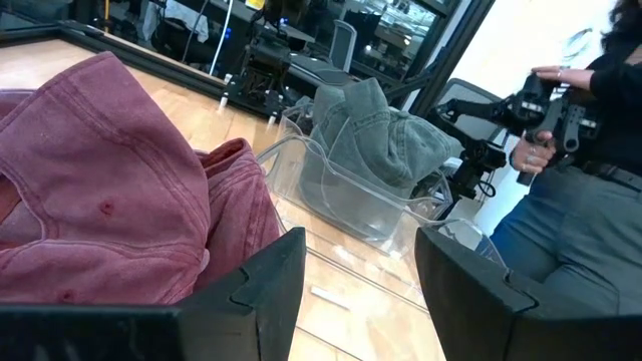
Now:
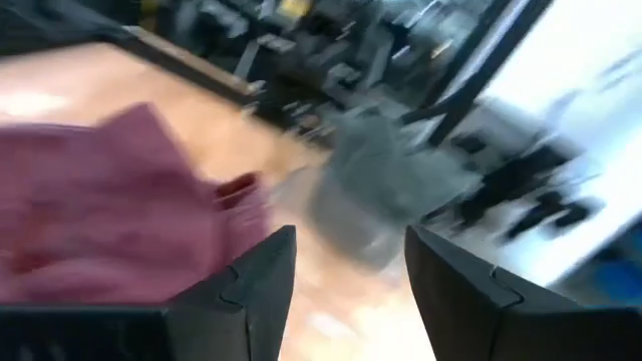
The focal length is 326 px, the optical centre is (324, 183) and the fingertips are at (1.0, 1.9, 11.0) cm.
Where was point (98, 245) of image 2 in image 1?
[75, 217]
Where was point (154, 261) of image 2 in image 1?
[140, 230]
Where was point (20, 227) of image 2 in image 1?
out of view
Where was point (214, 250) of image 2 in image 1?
[207, 214]
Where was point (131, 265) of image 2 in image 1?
[114, 236]
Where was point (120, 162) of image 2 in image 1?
[85, 121]
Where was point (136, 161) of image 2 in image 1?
[103, 118]
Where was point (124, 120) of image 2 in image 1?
[81, 73]
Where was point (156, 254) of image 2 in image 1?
[142, 222]
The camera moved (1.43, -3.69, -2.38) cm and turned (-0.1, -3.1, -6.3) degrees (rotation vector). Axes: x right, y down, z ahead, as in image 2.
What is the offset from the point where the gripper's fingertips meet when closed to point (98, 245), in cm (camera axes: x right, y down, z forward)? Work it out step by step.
Same point in image 1: (75, 217)
Lens distortion: small
With the camera's turn undone = (75, 217) rotated by (0.1, 3.1, 6.3) degrees = (100, 190)
Shift in y = 190 - 245 = -55 px
Pixels from centre = 190 - 183 = 7 px
Depth = (focal length × move down - pixels from centre × move ahead) / shift = (326 × (-3.69) - 7 × (-2.38)) / (-55) = (-1202.94 - (-16.66)) / (-55) = -1186.28 / (-55) = 21.6 cm
Right of the camera ≈ -15.2 cm
Down from the camera ≈ 4.1 cm
Offset = (right, down, depth) - fingertips = (-15.2, 4.1, 21.6) - (1.0, 1.9, 11.0) = (-16.2, 2.2, 10.6) cm
Would closing now pinch that exact spot? no
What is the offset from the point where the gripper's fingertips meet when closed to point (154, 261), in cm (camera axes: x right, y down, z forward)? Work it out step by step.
Same point in image 1: (140, 230)
Lens distortion: small
With the camera's turn undone = (140, 230) rotated by (0.1, 3.1, 6.3) degrees = (159, 209)
Shift in y = 209 - 261 = -52 px
Pixels from centre = 209 - 183 = 26 px
Depth = (focal length × move down - pixels from centre × move ahead) / shift = (326 × (-3.69) - 26 × (-2.38)) / (-52) = (-1202.94 - (-61.88)) / (-52) = -1141.06 / (-52) = 21.9 cm
Right of the camera = (x - centre x) × depth / focal length = (154 - 324) × 21.9 / 326 = -11.4 cm
Down from the camera = (y - centre y) × depth / focal length = (261 - 183) × 21.9 / 326 = 5.2 cm
Offset = (right, down, depth) - fingertips = (-11.4, 5.2, 21.9) - (1.0, 1.9, 11.0) = (-12.4, 3.3, 10.9) cm
Would closing now pinch that exact spot? no
